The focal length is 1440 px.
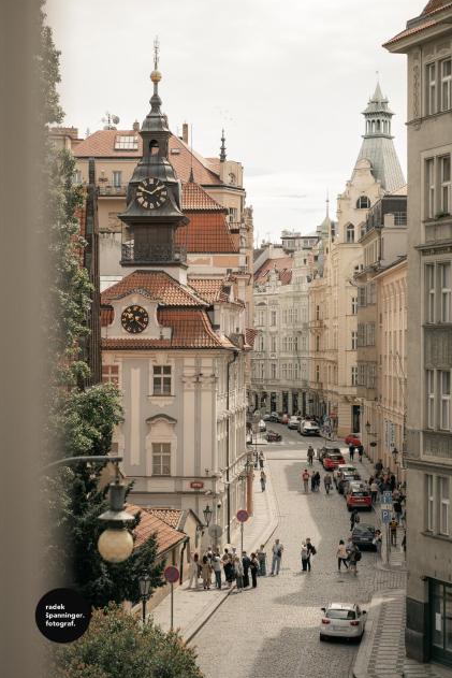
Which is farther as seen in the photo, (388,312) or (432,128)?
(388,312)

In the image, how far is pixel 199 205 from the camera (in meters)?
61.0

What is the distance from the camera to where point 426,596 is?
104ft

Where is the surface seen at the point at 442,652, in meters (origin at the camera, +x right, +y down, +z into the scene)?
(4.64, 6.71, 30.85)

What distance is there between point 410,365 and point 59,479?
384 inches

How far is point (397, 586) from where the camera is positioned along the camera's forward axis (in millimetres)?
41758

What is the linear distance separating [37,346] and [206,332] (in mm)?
28920

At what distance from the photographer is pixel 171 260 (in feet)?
169

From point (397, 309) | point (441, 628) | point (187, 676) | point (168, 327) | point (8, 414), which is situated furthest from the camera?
point (397, 309)

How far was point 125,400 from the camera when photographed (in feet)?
157

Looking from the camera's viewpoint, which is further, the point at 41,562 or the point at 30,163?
the point at 41,562

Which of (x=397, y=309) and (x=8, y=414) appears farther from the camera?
(x=397, y=309)

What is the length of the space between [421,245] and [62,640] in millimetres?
16486

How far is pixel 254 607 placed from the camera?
127ft

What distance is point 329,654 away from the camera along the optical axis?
32.4m

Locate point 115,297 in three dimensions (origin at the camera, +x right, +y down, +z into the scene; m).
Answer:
(-3.75, -1.42, 48.90)

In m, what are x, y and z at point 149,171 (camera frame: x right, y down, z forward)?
(-2.85, -6.25, 53.81)

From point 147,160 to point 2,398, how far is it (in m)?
38.1

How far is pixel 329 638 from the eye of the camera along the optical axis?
3376 centimetres

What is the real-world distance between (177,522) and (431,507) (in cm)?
1258

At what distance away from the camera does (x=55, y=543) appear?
27207mm

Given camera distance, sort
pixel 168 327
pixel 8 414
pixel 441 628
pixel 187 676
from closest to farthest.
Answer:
pixel 8 414
pixel 187 676
pixel 441 628
pixel 168 327

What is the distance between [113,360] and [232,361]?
6084mm
